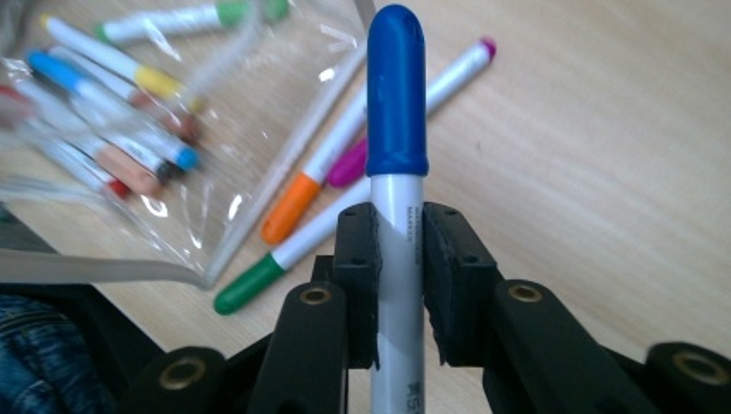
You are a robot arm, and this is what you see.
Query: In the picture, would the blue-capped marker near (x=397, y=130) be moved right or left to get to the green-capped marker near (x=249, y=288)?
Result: Left.
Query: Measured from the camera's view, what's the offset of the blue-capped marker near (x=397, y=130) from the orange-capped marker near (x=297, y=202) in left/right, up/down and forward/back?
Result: 5.0 cm to the right, 1.9 cm up, 12.4 cm back.
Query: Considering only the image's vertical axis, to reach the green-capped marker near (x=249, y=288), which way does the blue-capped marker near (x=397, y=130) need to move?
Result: Down.
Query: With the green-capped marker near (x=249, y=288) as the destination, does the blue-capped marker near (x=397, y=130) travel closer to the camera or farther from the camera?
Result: Farther.
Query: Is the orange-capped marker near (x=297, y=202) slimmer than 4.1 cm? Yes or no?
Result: Yes.
